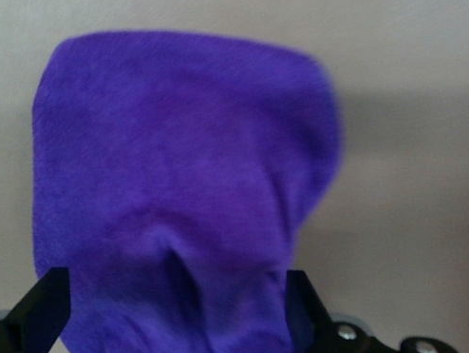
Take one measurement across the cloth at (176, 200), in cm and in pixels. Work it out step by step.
Physical size ≈ 14.3 cm
Opposite edges: (32, 200), (319, 200)
Apparent size = 319 − 32 = 287 px
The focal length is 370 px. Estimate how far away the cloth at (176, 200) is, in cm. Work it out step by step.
Depth = focal length × physical size ÷ apparent size = 370 × 14.3 ÷ 287 = 18.4 cm
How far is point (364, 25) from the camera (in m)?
0.172
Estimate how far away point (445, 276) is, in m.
0.199
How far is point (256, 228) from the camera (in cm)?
17.1
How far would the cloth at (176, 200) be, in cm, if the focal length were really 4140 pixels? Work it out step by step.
Depth = focal length × physical size ÷ apparent size = 4140 × 14.3 ÷ 287 = 206.3 cm
